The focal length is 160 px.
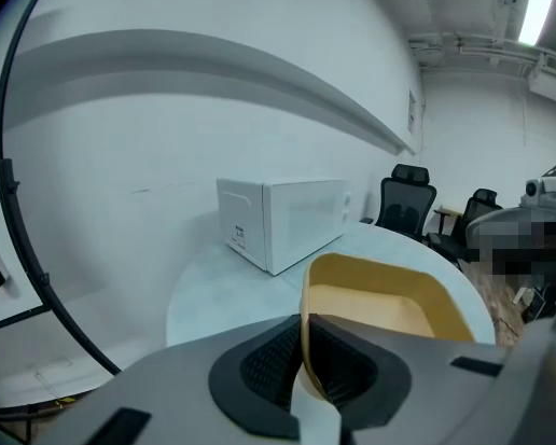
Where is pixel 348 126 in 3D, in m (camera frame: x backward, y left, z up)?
(-1.073, -0.511, 0.740)

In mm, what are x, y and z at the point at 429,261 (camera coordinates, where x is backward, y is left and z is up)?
(-461, -583, -143)

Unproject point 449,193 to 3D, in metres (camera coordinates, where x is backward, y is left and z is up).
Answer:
(-1.721, -2.646, 0.527)

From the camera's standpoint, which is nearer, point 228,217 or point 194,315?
point 194,315

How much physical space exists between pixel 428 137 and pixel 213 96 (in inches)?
121.94

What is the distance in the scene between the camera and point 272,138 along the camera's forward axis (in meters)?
0.755

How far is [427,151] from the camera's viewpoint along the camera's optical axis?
1.912 metres

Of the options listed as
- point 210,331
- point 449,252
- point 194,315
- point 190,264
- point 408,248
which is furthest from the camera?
point 449,252

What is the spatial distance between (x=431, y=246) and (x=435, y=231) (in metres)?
1.921

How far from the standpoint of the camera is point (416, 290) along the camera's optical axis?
0.136 meters

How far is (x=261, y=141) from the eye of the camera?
2.391ft

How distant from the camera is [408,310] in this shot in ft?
0.430

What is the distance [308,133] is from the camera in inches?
34.42

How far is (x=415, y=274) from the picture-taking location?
134 millimetres

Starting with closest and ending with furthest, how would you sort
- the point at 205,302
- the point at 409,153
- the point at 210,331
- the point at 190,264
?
the point at 210,331 → the point at 205,302 → the point at 190,264 → the point at 409,153

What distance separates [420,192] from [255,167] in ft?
4.645

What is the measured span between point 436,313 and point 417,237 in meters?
1.474

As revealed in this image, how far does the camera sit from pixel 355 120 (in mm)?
1099

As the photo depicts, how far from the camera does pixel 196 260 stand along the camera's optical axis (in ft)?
1.744

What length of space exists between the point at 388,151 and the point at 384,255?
5.800ft

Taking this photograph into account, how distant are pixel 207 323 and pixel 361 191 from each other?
1590mm

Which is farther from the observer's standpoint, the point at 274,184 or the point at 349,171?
the point at 349,171

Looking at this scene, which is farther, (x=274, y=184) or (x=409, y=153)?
(x=409, y=153)
